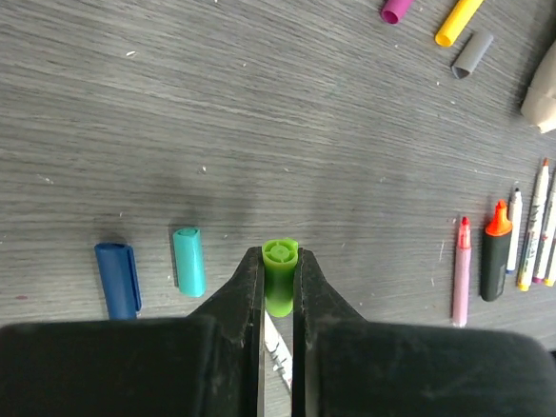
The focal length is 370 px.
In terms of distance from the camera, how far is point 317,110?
0.194 metres

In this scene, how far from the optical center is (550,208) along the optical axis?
362mm

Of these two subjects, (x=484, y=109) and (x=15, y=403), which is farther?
(x=484, y=109)

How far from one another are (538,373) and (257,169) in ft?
0.524

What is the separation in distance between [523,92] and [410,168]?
0.134 metres

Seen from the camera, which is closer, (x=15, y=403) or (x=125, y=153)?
(x=15, y=403)

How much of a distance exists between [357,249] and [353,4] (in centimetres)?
13.9

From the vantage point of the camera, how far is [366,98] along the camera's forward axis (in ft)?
0.685

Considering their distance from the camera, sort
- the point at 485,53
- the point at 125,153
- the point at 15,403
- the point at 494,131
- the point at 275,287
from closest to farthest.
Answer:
the point at 15,403
the point at 275,287
the point at 125,153
the point at 485,53
the point at 494,131

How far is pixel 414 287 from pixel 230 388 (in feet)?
0.833

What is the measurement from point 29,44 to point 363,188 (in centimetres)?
17.3

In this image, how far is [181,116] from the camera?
0.159m

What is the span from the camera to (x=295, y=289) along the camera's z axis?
0.102m

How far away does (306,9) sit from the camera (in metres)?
0.176

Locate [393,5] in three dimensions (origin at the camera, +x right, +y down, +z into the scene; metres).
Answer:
(0.060, -0.105, 0.193)

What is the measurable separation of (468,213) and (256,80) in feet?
0.698

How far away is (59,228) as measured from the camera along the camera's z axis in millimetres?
145

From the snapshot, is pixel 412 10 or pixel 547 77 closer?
pixel 412 10

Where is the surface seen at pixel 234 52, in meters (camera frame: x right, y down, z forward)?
(-0.019, -0.068, 0.163)

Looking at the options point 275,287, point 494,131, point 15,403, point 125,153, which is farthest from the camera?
point 494,131

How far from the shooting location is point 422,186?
0.255 meters

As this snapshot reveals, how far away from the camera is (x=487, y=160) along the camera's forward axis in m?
0.290

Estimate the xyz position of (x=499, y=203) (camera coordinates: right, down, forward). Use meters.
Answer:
(0.179, -0.004, 0.298)
